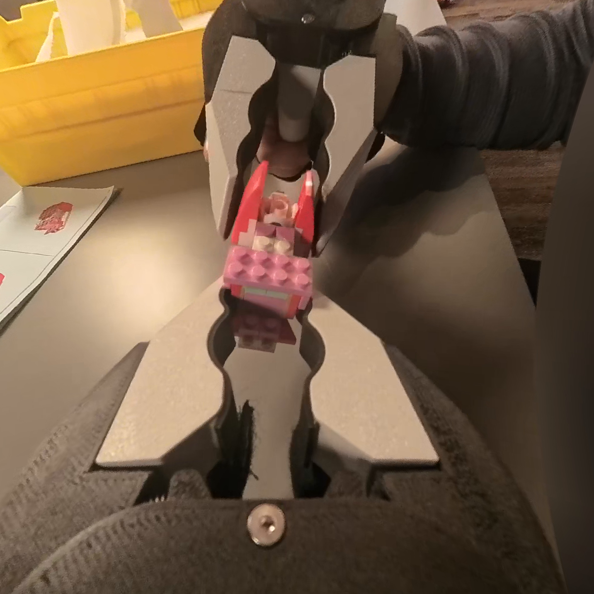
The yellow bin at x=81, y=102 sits 273 mm from the camera.
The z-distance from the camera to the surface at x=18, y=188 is 327 mm.
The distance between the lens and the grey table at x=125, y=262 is 243 mm.
